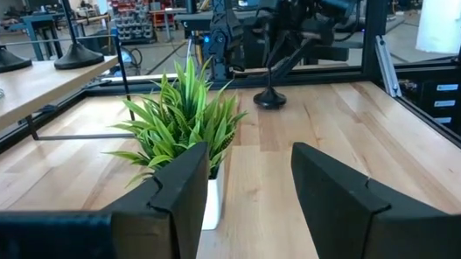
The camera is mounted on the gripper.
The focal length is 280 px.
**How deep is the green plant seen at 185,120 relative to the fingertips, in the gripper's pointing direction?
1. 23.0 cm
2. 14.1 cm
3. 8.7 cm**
2

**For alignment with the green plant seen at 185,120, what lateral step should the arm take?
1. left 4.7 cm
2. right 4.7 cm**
1

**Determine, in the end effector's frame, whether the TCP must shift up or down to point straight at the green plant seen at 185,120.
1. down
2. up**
1

